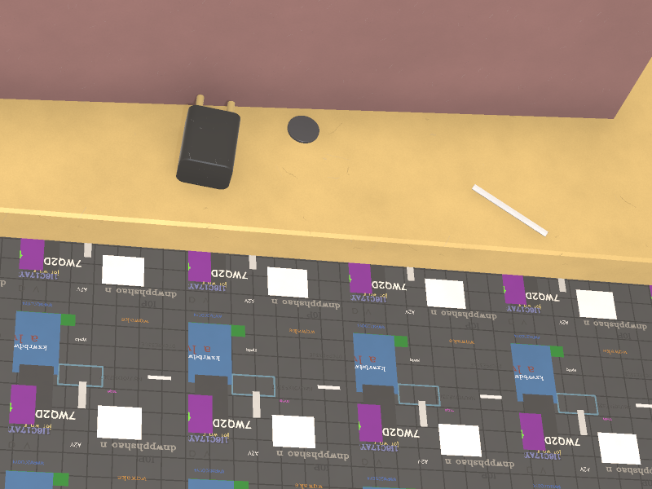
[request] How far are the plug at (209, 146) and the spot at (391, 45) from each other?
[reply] ~4.9 in.
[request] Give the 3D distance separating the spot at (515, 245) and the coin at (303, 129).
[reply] ~5.8 in.
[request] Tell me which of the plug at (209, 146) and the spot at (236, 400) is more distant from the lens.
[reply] The spot at (236, 400).
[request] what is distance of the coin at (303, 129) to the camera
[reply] ~38.6 in.
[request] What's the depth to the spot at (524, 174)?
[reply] ~39.4 in.
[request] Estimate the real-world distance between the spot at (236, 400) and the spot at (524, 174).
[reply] ~29.8 in.
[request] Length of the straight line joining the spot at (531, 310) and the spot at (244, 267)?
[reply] ~13.3 in.
